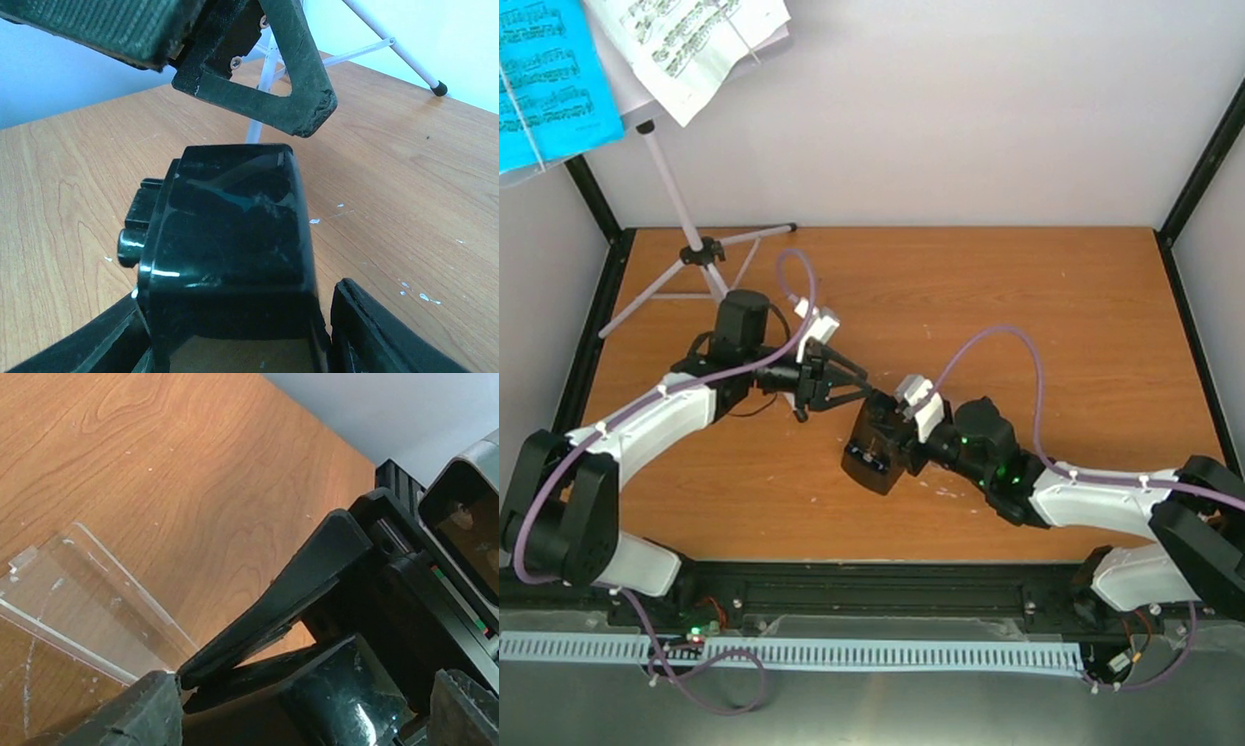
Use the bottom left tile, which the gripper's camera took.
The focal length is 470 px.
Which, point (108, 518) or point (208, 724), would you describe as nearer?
point (208, 724)

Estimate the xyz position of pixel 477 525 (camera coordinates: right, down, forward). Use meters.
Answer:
(0.066, -0.010, 0.131)

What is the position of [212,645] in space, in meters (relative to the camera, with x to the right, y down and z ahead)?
(-0.011, 0.026, 0.151)

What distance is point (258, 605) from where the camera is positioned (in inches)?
6.04

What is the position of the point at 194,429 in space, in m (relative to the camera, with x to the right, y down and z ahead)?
(-0.057, -0.135, 0.490)

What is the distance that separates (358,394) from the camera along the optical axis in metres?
0.680

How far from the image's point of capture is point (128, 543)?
36.1 cm

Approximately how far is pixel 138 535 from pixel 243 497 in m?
0.135

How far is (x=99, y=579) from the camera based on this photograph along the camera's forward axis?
13.04 inches

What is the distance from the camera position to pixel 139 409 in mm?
456

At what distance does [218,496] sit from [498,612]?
0.322 metres

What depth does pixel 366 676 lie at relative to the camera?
0.393 ft

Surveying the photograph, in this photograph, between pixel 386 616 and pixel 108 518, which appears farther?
pixel 108 518

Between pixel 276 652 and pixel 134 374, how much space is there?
0.314m

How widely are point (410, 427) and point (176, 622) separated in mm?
522

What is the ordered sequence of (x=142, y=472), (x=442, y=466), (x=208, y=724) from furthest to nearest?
(x=442, y=466), (x=142, y=472), (x=208, y=724)

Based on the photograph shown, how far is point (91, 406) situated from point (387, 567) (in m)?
0.347

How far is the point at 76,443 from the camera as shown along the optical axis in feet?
1.272

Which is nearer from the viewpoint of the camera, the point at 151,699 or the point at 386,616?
the point at 151,699

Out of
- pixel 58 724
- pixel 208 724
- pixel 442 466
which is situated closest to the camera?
pixel 208 724

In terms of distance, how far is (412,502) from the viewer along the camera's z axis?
2.299ft

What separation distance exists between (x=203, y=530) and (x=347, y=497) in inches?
9.86

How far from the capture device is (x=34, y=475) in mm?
348
